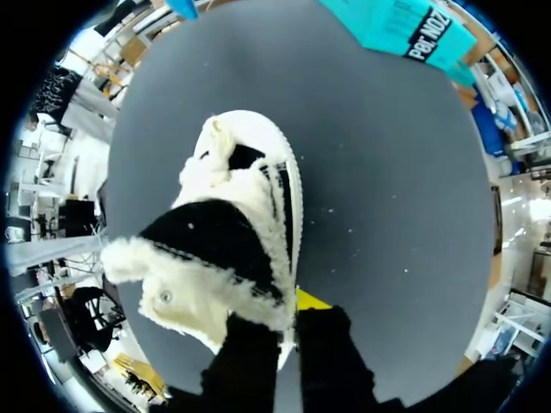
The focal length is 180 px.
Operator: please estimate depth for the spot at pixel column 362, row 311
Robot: 17.3cm.
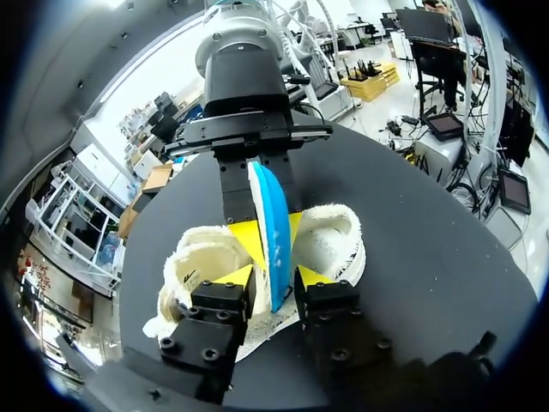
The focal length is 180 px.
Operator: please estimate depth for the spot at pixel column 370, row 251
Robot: 15.3cm.
